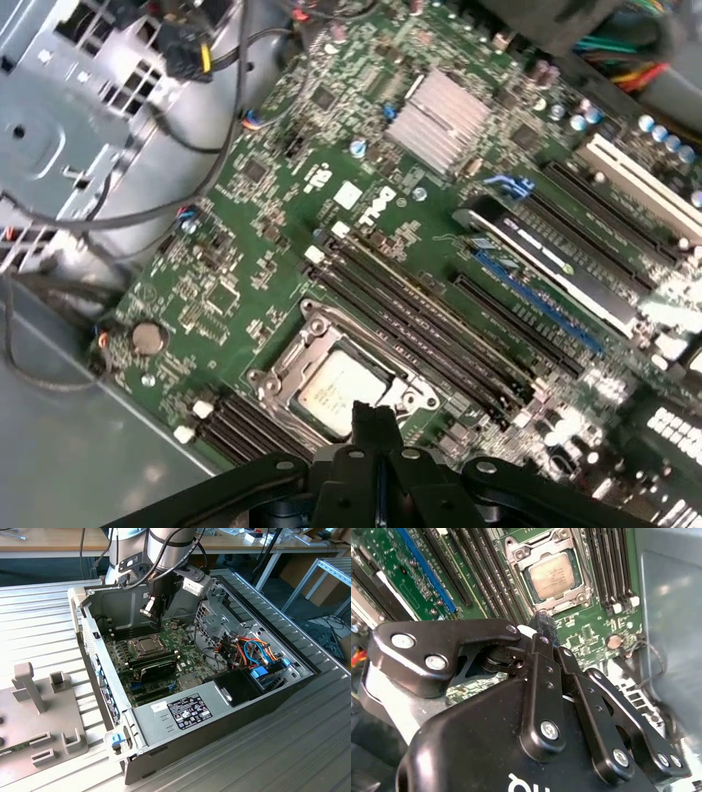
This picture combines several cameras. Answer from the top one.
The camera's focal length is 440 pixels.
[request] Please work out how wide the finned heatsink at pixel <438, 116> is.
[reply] 1.7 inches
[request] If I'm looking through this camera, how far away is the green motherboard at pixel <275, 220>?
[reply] 10.5 inches
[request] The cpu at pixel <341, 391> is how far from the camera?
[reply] 10.4 inches
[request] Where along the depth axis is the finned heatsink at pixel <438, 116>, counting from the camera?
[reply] 9.7 inches
